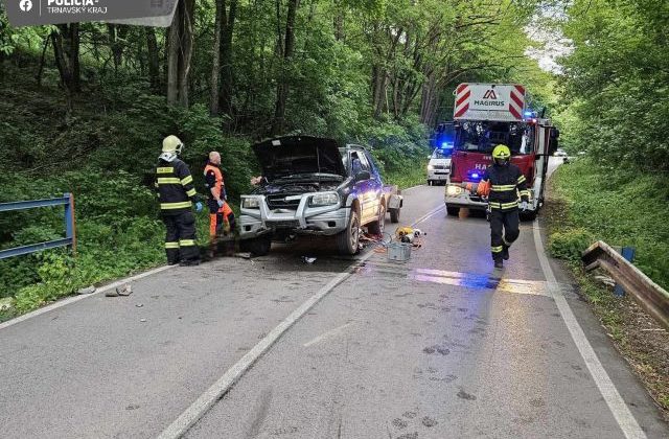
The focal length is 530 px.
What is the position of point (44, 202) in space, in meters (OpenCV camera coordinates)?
(-3.80, -0.23, 7.00)

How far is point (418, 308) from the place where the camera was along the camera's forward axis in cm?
632

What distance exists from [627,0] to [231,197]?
33.1ft

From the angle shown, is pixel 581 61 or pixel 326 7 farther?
pixel 326 7

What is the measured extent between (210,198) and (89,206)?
2.25m

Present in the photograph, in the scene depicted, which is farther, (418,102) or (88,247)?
(418,102)

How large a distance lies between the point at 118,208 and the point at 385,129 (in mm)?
20425

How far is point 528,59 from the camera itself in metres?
37.1

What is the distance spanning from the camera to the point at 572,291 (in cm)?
773

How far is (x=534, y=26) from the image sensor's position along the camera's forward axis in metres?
29.9

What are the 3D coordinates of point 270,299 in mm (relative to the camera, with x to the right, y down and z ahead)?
(-786, 977, 6520)

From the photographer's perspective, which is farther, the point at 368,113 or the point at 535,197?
the point at 368,113

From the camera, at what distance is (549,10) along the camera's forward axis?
16.2 metres

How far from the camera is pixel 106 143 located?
13.3m

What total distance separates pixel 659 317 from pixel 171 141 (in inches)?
262

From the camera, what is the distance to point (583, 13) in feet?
47.8

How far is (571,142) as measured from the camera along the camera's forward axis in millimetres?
35375

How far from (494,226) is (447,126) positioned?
640 centimetres

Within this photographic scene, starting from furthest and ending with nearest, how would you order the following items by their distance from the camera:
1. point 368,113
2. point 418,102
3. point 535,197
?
point 418,102
point 368,113
point 535,197

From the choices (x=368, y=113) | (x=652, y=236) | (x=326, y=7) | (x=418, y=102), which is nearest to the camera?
(x=652, y=236)

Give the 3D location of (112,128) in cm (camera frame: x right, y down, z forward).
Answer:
(-568, -234, 1364)

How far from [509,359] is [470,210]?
11.6m

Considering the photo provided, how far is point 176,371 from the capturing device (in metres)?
4.37
